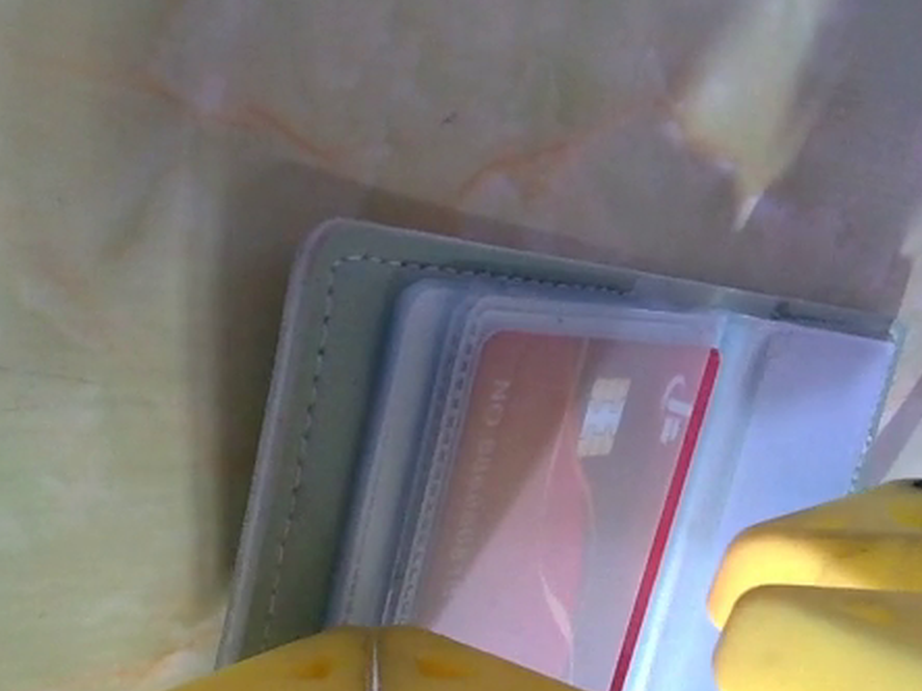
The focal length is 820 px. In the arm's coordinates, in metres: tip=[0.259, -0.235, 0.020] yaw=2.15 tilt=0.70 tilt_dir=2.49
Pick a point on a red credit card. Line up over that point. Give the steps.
Red credit card: pixel (580, 424)
Spot straight below the gripper: (374, 615)
Offset right in the image ≈ 0.033 m
Offset up in the image ≈ 0.017 m
Image right, in the arm's axes = (cos(yaw), sin(yaw)) = (cos(2.15), sin(2.15)) = (-0.547, 0.837)
Image up, in the arm's axes = (-sin(yaw), cos(yaw)) = (-0.837, -0.547)
Move = offset right × image right + offset up × image up = 0.033 × (-0.547, 0.837) + 0.017 × (-0.837, -0.547) = (-0.032, 0.018) m
Goal = tip + move = (0.259, -0.235) + (-0.032, 0.018) = (0.227, -0.217) m
Distance to move = √((-0.032)² + 0.018²) = 0.037 m
Lined up before the move (within 0.02 m)? 0.037 ≥ 0.02, so no
